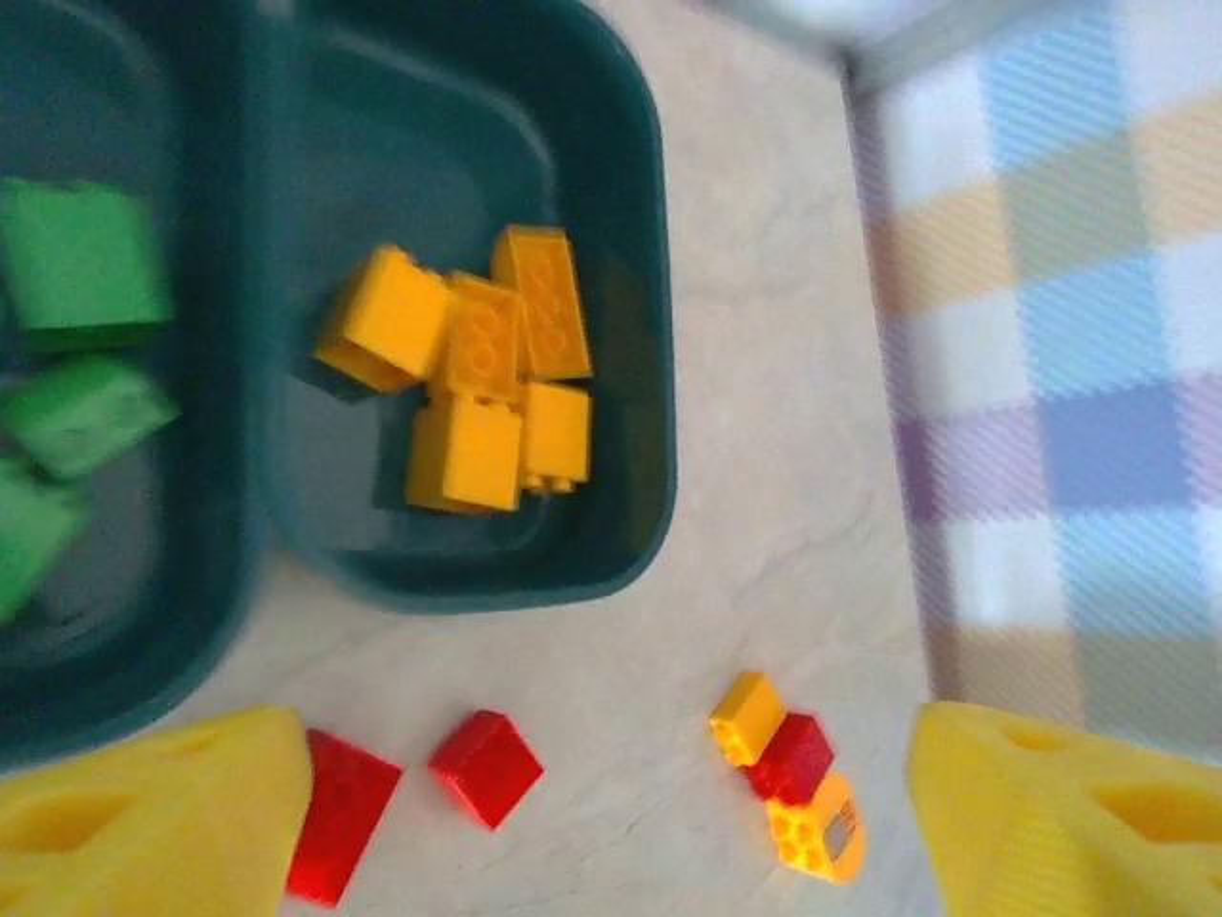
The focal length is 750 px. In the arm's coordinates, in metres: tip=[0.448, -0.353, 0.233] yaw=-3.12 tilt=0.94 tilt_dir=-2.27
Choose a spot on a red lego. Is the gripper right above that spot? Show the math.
Red lego: at (485, 765)
Going straight down, the gripper lands at: (185, 663)
Gap right in the image ≈ 0.101 m
Gap up in the image ≈ -0.041 m
Image right, in the arm's axes = (cos(yaw), sin(yaw)) = (cos(-3.12), sin(-3.12)) = (-1.000, -0.022)
Image up, in the arm's axes = (-sin(yaw), cos(yaw)) = (0.022, -1.000)
Move = gap right × image right + gap up × image up = 0.101 × (-1.000, -0.022) + (-0.041) × (0.022, -1.000) = (-0.102, 0.039) m
Target = tip + move = (0.448, -0.353) + (-0.102, 0.039) = (0.346, -0.314) m
Distance to move = √((-0.102)² + 0.039²) = 0.109 m
Lined up (within 0.02 m)? 0.109 ≥ 0.02, so no
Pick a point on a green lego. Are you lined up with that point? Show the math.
Green lego: at (83, 266)
Going straight down, the gripper lands at: (185, 663)
Gap right in the image ≈ -0.045 m
Gap up in the image ≈ 0.113 m
Image right, in the arm's axes = (cos(yaw), sin(yaw)) = (cos(-3.12), sin(-3.12)) = (-1.000, -0.022)
Image up, in the arm's axes = (-sin(yaw), cos(yaw)) = (0.022, -1.000)
Move = gap right × image right + gap up × image up = -0.045 × (-1.000, -0.022) + 0.113 × (0.022, -1.000) = (0.047, -0.112) m
Target = tip + move = (0.448, -0.353) + (0.047, -0.112) = (0.495, -0.465) m
Distance to move = √(0.047² + (-0.112)²) = 0.121 m
Lined up (within 0.02 m)? 0.121 ≥ 0.02, so no
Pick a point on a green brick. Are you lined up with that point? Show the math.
Green brick: at (90, 405)
Going straight down, the gripper lands at: (185, 663)
Gap right in the image ≈ -0.038 m
Gap up in the image ≈ 0.074 m
Image right, in the arm's axes = (cos(yaw), sin(yaw)) = (cos(-3.12), sin(-3.12)) = (-1.000, -0.022)
Image up, in the arm's axes = (-sin(yaw), cos(yaw)) = (0.022, -1.000)
Move = gap right × image right + gap up × image up = -0.038 × (-1.000, -0.022) + 0.074 × (0.022, -1.000) = (0.040, -0.073) m
Target = tip + move = (0.448, -0.353) + (0.040, -0.073) = (0.488, -0.426) m
Distance to move = √(0.040² + (-0.073)²) = 0.083 m
Lined up (within 0.02 m)? 0.083 ≥ 0.02, so no
